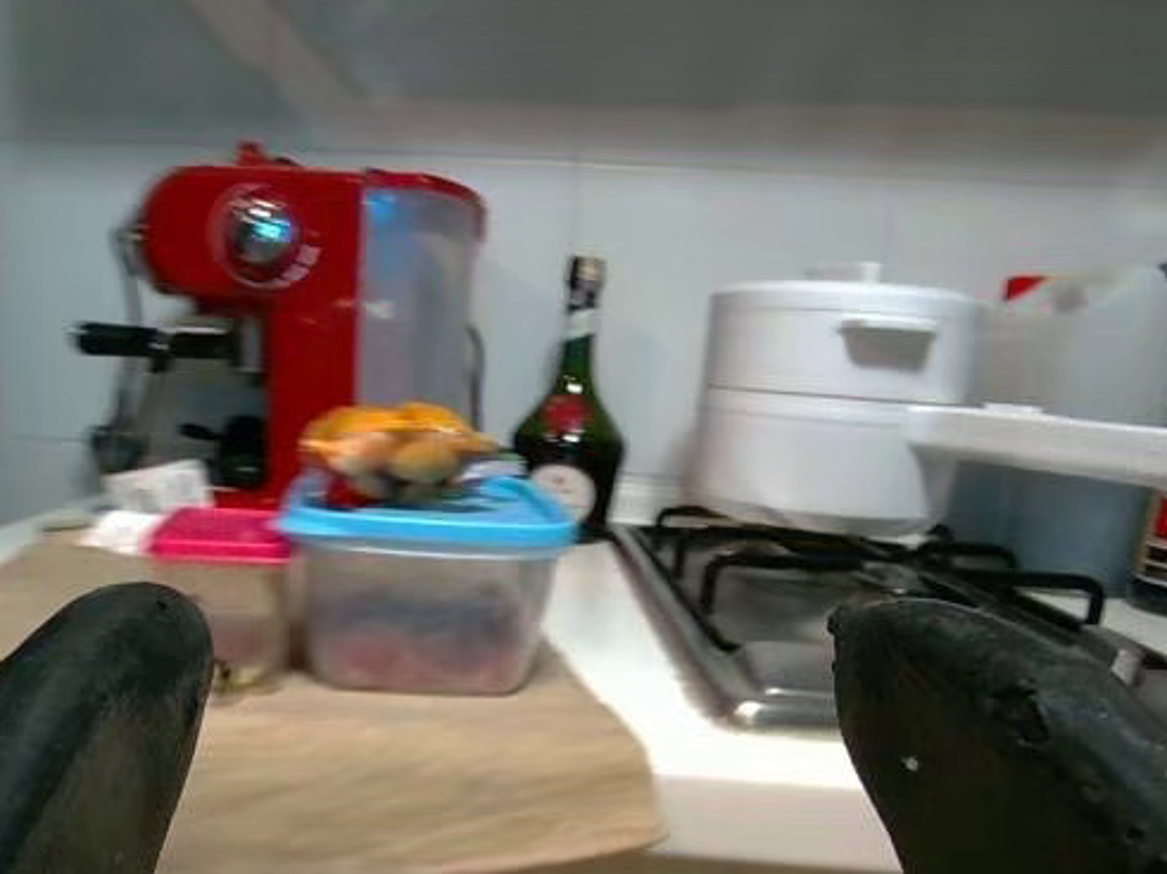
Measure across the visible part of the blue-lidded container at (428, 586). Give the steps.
Real size ≈ 10.4 cm
Opposite edges: (305, 586), (550, 586)
Apparent size = 550 - 305 = 245 px
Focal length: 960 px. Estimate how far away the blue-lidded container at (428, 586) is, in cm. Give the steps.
Distance from the camera = focal length · real size / apparent size = 960 · 10.4 / 245 = 40.8 cm
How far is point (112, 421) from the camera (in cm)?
75.7
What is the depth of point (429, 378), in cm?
72.1
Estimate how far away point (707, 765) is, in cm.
37.0
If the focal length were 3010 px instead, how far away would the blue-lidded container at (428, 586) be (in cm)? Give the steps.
Distance from the camera = focal length · real size / apparent size = 3010 · 10.4 / 245 = 127.8 cm
